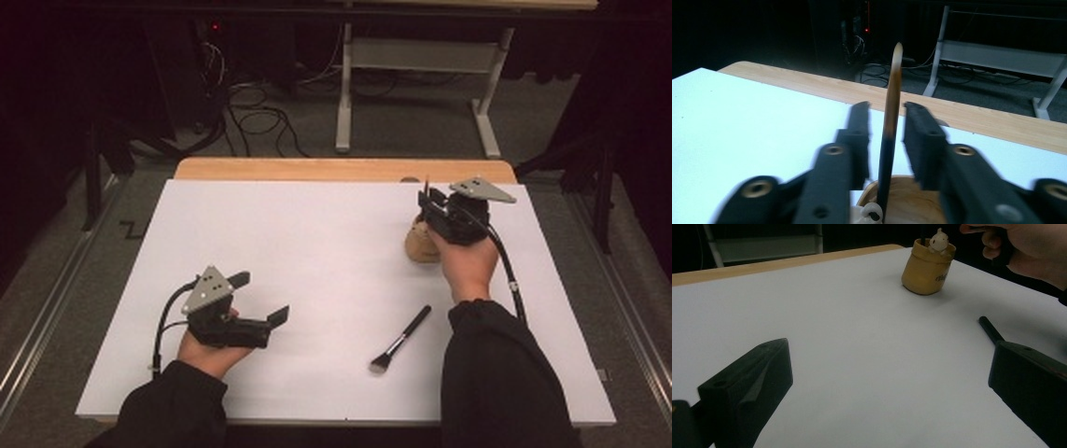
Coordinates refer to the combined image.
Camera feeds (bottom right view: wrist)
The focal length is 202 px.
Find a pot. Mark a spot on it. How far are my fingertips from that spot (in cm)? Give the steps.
Where the fingertips would meet: pixel (888, 347), depth ≈ 11.2 cm
Pot: pixel (927, 268), depth ≈ 33.1 cm
Forward = object depth - fingertip depth = 33.1 - 11.2 = 21.9 cm
Right of the fingertips ≈ 8.6 cm
Down from the fingertips ≈ -11.8 cm
Total distance = sqrt(forward^2 + right^2 + down^2) = sqrt(21.9^2 + 8.6^2 + (-11.8)^2) = 26.3 cm
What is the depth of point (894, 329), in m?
0.276
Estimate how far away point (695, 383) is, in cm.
17.7
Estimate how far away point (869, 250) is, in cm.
58.7
